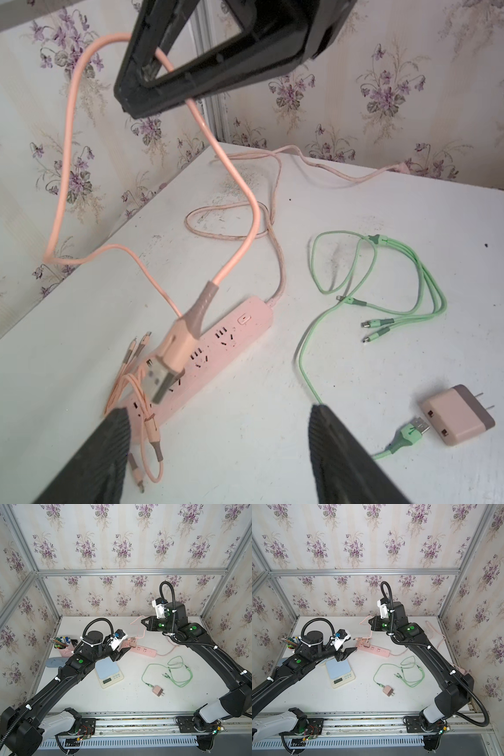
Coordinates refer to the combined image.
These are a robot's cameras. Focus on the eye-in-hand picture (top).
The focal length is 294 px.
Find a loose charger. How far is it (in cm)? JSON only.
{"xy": [455, 420], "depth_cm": 29.4}
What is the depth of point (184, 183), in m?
0.70
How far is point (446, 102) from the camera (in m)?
0.56
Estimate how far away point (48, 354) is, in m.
0.45
